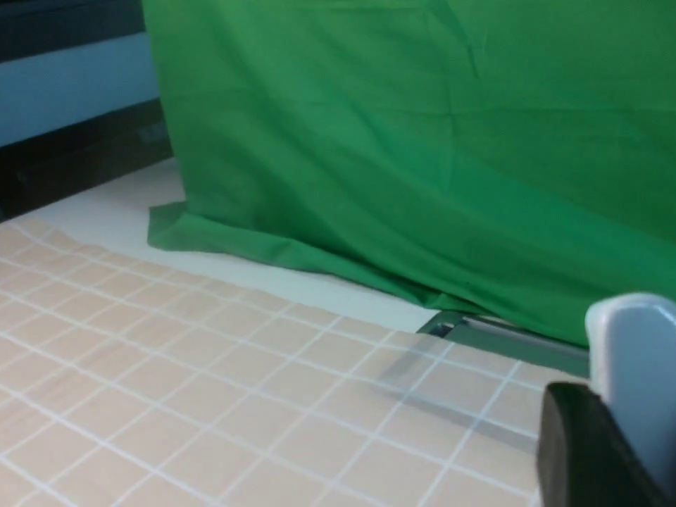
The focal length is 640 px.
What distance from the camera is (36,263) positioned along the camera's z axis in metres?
0.653

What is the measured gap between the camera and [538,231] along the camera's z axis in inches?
16.01

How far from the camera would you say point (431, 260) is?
47.6cm

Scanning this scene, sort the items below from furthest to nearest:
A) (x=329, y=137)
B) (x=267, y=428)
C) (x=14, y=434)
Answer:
(x=329, y=137) → (x=14, y=434) → (x=267, y=428)

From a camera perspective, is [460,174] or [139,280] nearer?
[460,174]

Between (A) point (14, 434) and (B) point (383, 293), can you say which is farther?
(B) point (383, 293)

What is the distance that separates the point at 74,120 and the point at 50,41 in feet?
0.337

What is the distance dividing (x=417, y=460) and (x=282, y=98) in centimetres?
30.6

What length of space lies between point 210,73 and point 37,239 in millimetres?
287

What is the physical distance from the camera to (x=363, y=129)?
0.474 meters

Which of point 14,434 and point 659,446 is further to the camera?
point 14,434

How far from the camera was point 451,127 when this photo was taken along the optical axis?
426 millimetres

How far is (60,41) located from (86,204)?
225 millimetres

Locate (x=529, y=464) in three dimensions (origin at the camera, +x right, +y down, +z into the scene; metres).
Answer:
(0.100, 0.110, 0.326)

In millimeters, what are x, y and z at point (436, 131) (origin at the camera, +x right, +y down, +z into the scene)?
(67, -84, 435)

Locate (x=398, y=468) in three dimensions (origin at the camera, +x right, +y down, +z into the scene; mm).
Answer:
(32, 115, 339)

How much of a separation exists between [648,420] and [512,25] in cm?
31.4

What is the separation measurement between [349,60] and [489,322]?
212 mm

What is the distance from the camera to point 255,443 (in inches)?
14.82

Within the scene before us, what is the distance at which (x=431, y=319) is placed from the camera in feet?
1.511

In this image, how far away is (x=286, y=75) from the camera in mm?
507

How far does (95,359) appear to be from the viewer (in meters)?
0.483

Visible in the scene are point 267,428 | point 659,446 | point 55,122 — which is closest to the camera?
point 659,446
